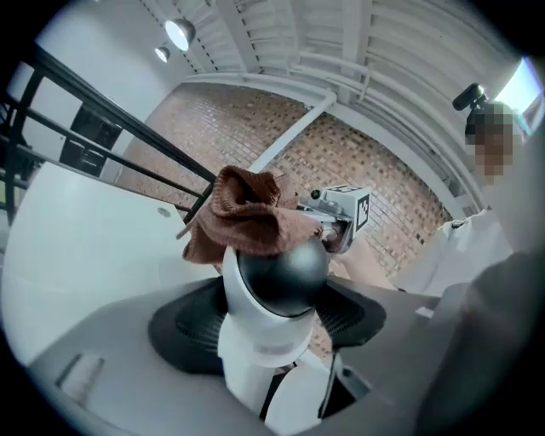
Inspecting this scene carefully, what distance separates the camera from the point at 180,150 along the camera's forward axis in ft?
2.328

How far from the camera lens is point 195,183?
1451mm

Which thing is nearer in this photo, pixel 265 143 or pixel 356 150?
pixel 356 150

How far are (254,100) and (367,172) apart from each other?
1.800 metres

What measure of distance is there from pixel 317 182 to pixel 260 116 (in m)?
1.171

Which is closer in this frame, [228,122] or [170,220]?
[170,220]

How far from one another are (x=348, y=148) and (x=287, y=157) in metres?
0.631

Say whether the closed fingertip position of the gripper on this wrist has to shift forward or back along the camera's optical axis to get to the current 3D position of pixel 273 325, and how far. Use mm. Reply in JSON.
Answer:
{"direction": "back", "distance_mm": 49}

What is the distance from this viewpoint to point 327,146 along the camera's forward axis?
3.771ft

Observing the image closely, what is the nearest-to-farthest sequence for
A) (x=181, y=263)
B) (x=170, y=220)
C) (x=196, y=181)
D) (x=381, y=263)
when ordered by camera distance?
(x=181, y=263) → (x=170, y=220) → (x=381, y=263) → (x=196, y=181)

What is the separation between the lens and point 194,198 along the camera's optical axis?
4.640ft

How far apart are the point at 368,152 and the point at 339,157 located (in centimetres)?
32.9

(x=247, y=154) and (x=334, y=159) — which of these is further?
(x=247, y=154)

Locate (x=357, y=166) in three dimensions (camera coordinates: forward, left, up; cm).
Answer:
(104.7, -80.9, 45.5)

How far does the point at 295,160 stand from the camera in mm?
1201

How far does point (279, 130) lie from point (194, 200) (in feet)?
4.217

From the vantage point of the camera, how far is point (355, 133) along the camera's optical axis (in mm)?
1102

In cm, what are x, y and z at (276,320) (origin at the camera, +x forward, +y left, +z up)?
(6.0, -0.3, -6.0)

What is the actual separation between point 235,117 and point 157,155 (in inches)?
71.06

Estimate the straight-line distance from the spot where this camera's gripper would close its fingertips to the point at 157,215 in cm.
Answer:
58.5

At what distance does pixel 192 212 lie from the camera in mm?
1124

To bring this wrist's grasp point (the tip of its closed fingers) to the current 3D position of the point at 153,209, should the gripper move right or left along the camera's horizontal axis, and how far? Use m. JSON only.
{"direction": "left", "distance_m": 0.518}

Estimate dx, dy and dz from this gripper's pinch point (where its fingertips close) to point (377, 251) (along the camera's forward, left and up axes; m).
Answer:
(0.774, -0.884, -0.260)

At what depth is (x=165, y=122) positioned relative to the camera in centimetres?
220.3

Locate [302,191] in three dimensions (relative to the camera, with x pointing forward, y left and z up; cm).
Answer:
(113.1, -27.9, 21.1)

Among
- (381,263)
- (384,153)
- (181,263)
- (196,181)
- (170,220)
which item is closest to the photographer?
(181,263)

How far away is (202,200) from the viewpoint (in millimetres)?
1132
